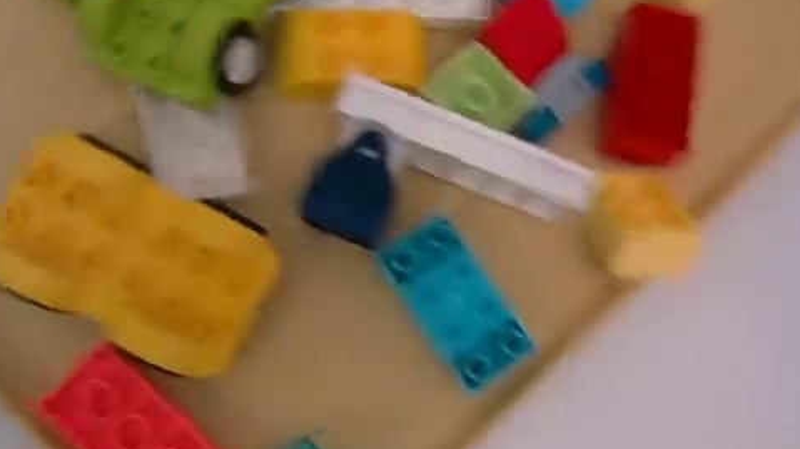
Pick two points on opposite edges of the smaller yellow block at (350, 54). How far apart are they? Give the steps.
Physical span ≈ 6.0 cm
Opposite edges: (276, 54), (426, 54)
Span in pixels = 426 − 276 = 150 px
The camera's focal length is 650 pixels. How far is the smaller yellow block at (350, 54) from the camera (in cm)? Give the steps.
Depth = focal length × physical span ÷ span in pixels = 650 × 6.0 ÷ 150 = 26.0 cm
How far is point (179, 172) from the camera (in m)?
0.245
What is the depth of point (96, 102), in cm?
25.8
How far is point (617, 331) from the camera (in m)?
0.275
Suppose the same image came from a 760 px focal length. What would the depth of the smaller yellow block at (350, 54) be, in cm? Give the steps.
Depth = focal length × physical span ÷ span in pixels = 760 × 6.0 ÷ 150 = 30.4 cm
